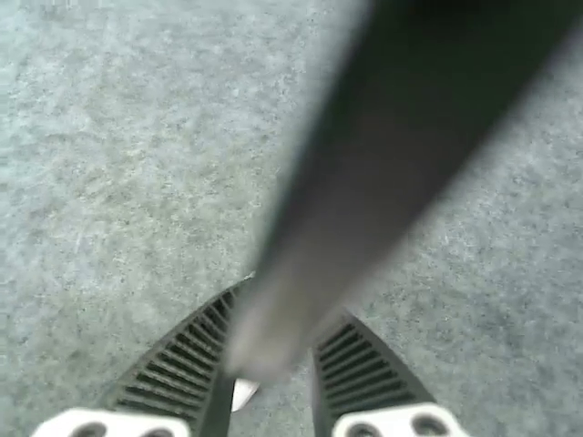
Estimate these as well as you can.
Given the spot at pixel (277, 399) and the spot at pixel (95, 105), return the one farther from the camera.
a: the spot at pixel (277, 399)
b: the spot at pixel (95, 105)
b
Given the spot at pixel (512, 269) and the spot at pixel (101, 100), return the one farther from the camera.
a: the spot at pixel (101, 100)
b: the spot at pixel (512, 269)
a
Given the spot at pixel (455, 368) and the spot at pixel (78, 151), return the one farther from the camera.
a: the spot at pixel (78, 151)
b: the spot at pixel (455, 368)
a
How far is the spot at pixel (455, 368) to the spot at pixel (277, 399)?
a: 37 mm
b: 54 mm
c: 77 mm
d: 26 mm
c
